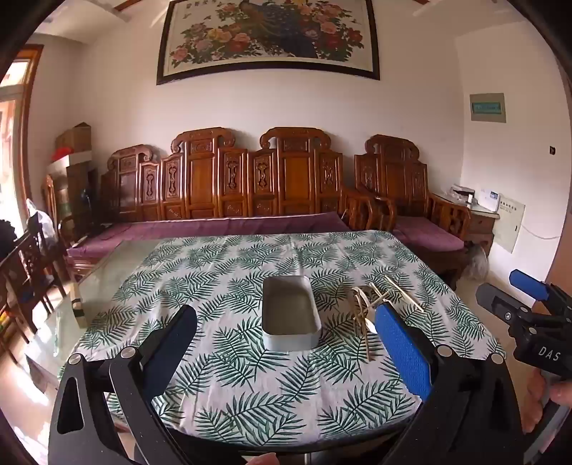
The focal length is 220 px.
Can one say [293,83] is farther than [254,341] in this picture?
Yes

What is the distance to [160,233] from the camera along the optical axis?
1289mm

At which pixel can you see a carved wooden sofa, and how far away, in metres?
(229, 186), 1.533 metres

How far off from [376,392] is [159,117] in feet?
6.686

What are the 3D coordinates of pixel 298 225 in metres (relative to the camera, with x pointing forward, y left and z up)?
(1.375, -0.082, 0.113)

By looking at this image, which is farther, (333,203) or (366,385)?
(333,203)

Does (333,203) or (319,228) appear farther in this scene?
(333,203)

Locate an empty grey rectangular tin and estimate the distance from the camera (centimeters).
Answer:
[290,315], 52.1 centimeters

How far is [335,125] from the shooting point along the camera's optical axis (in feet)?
4.852

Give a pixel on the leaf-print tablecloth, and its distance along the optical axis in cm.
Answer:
[232,286], 62.7 cm

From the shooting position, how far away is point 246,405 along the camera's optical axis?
0.993ft

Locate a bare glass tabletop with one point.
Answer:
(118, 268)

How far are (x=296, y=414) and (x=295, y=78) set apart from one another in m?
1.844

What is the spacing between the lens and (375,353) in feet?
1.317

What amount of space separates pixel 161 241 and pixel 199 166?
0.821 metres

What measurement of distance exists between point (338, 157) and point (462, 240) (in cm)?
110.8

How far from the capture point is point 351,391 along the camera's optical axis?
32.5 cm

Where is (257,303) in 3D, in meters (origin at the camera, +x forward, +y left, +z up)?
(0.564, 0.074, -0.157)

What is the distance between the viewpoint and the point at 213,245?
2.861 ft

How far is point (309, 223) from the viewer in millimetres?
1400

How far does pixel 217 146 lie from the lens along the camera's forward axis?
1.461m
